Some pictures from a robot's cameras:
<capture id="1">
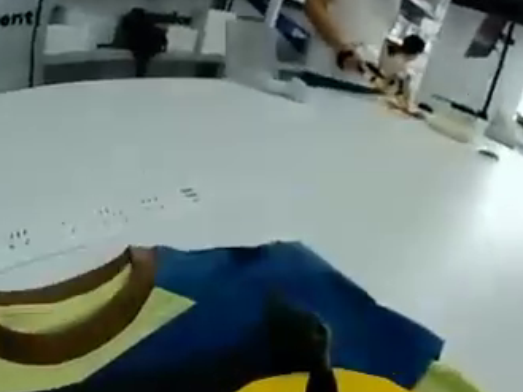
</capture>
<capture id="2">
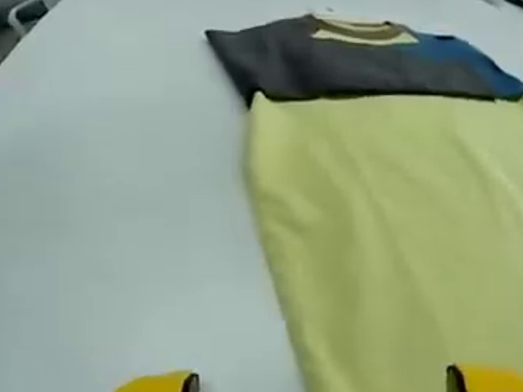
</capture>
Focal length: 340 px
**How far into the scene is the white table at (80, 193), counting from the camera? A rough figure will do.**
around 19 cm

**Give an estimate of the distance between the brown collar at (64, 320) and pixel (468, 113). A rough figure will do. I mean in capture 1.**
around 205 cm

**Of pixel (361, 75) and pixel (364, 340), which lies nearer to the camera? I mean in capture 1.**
pixel (364, 340)

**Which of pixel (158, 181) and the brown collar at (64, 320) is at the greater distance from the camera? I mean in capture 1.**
pixel (158, 181)

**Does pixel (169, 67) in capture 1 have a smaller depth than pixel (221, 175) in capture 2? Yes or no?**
no

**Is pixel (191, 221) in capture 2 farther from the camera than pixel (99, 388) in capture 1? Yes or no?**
yes

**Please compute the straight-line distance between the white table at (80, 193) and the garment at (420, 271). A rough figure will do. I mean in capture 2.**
around 21 cm

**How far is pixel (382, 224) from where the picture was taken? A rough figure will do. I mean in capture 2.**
around 18 cm

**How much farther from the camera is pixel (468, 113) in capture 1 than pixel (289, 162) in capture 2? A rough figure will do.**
144 cm

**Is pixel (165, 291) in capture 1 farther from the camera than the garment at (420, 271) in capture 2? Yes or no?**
yes

